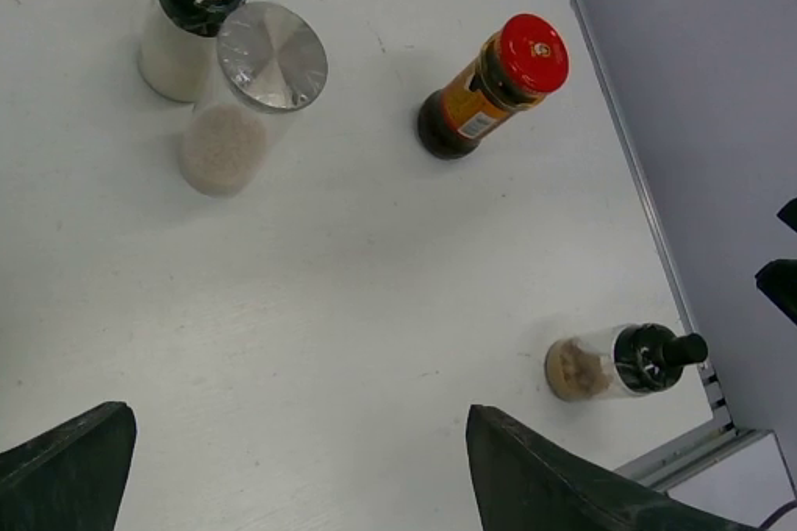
Question: Relative to where the hand is now, is the red-capped jar left or right?
Answer: right

Question: Give the along-axis distance from the fingertip plane to the red-capped jar. (Unit: cm) Leave out the unit.
Answer: 38.6

